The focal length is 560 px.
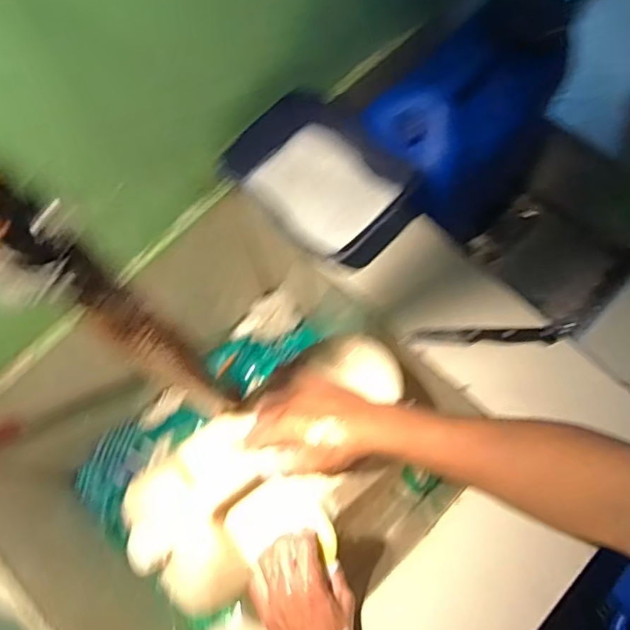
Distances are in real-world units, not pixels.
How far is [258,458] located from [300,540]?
0.469 feet

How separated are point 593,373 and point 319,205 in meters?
0.380

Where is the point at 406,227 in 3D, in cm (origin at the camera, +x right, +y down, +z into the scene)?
(11.9, -11.2, 71.6)

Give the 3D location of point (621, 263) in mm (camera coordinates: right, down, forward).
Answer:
(567, -94, 1011)

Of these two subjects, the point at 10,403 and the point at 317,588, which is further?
the point at 10,403

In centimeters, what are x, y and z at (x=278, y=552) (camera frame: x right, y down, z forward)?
(-3.5, 23.4, 54.7)

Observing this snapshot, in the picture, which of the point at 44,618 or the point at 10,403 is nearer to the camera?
the point at 44,618

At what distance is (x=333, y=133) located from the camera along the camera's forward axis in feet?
2.382

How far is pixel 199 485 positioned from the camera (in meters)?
0.639

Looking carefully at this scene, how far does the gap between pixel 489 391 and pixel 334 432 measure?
0.764 ft

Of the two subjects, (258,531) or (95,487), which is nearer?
(258,531)

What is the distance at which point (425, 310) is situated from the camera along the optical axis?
69.9cm

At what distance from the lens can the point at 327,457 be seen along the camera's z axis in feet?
1.688

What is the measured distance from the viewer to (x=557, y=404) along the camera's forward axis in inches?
24.78

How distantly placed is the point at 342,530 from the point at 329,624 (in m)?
0.469

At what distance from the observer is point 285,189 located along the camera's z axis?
69.4 centimetres

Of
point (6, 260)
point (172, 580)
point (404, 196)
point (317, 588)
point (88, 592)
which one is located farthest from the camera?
point (88, 592)

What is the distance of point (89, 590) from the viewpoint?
2.923 ft

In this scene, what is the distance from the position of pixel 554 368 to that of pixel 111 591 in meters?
0.767

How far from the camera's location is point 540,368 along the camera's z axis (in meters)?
0.642

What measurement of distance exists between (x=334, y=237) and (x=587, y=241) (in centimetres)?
65.5

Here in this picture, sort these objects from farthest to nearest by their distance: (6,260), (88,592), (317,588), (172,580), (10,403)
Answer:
(88,592)
(10,403)
(172,580)
(317,588)
(6,260)

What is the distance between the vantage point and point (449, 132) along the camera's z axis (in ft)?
2.303
